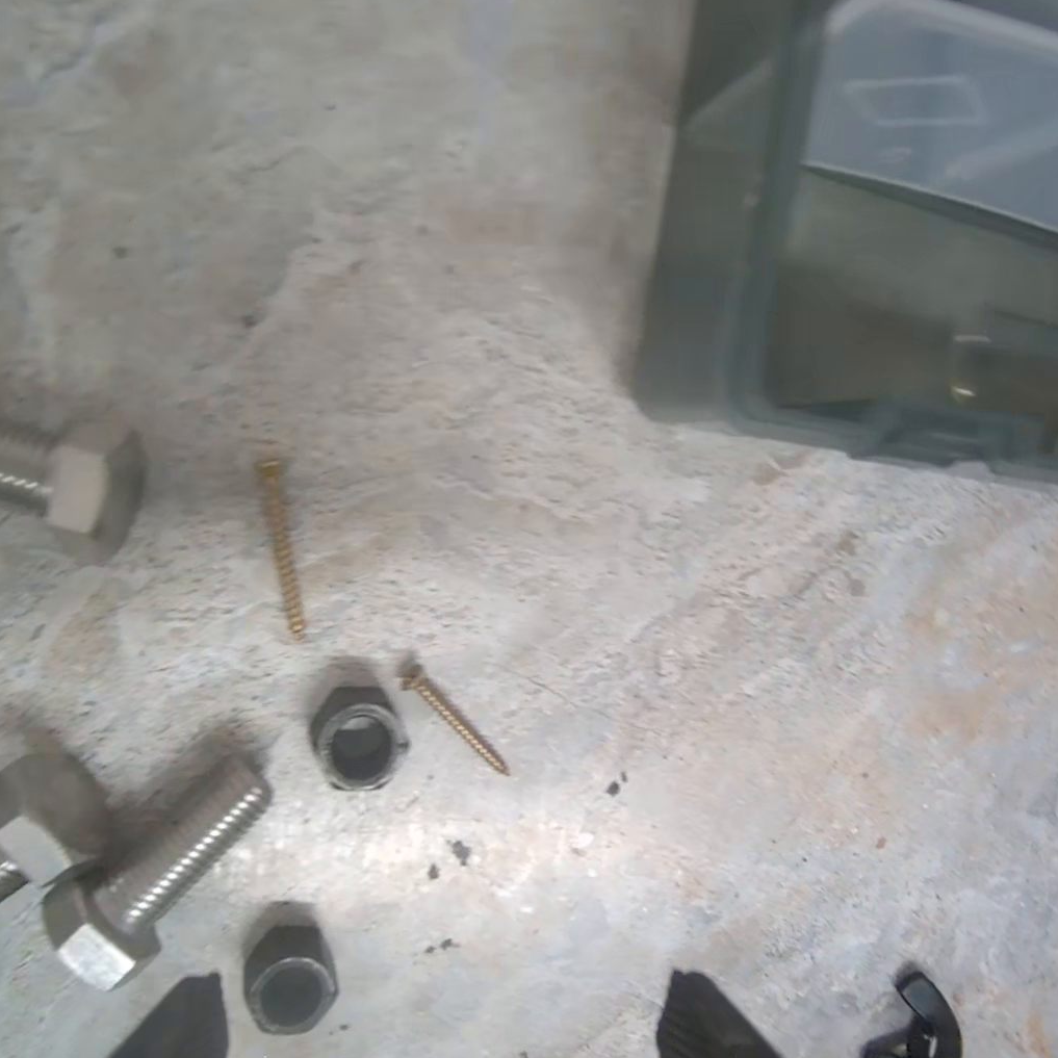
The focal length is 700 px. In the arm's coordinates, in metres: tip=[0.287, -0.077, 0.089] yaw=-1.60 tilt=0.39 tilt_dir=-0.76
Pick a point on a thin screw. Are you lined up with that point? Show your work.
Thin screw: at (419, 684)
Where the gripper would land: (355, 787)
Offset right in the picture ≈ 0.016 m
Offset up in the picture ≈ 0.019 m
Picture right, in the arm's axes = (cos(yaw), sin(yaw)) = (cos(-1.60), sin(-1.60)) = (-0.029, -1.000)
Picture up, in the arm's axes = (-sin(yaw), cos(yaw)) = (1.000, -0.029)
Move = offset right × picture right + offset up × picture up = 0.016 × (-0.029, -1.000) + 0.019 × (1.000, -0.029) = (0.019, -0.017) m
Target = tip + move = (0.287, -0.077) + (0.019, -0.017) = (0.306, -0.094) m
Distance to move = √(0.019² + (-0.017)²) = 0.025 m
Lined up (within 0.02 m)? 0.025 ≥ 0.02, so no
